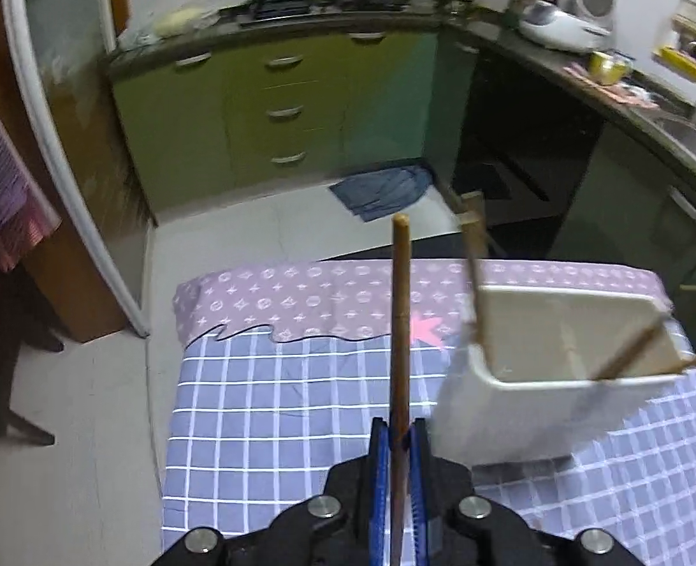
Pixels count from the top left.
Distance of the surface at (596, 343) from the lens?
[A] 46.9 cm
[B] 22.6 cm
[B]

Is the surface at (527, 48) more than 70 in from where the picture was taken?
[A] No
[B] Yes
[A]

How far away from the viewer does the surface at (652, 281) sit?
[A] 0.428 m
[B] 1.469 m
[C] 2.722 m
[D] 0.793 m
[A]

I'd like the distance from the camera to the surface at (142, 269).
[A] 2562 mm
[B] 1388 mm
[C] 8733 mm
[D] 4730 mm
[B]

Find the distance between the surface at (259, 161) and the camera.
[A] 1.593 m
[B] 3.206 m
[A]

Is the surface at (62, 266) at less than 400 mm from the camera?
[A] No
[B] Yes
[A]

